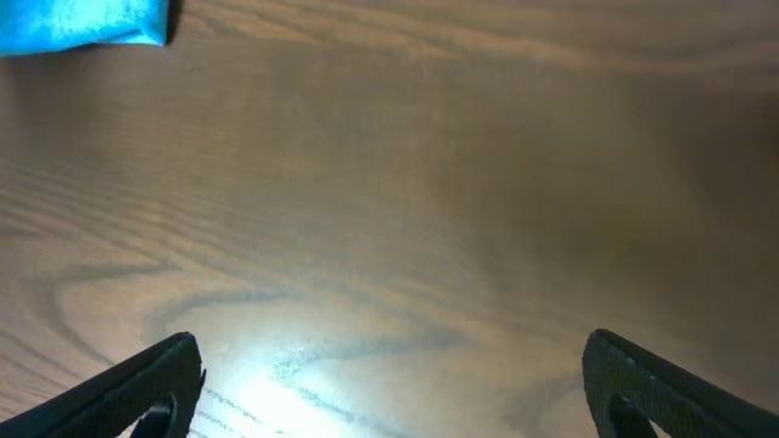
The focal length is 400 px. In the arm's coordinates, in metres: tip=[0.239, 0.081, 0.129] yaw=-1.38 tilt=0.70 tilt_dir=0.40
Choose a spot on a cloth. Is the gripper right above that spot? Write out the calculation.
Cloth: pixel (44, 24)
Spot straight below the gripper: (428, 336)
Gap right in the image ≈ -0.278 m
Gap up in the image ≈ 0.219 m
Image right, in the arm's axes = (cos(yaw), sin(yaw)) = (cos(-1.38), sin(-1.38)) = (0.190, -0.982)
Image up, in the arm's axes = (-sin(yaw), cos(yaw)) = (0.982, 0.190)
Move = gap right * image right + gap up * image up = -0.278 * (0.190, -0.982) + 0.219 * (0.982, 0.190) = (0.162, 0.315) m
Target = tip + move = (0.239, 0.081) + (0.162, 0.315) = (0.401, 0.396) m
Distance to move = sqrt(0.162^2 + 0.315^2) = 0.354 m
Lined up (within 0.02 m)? 0.354 >= 0.02, so no
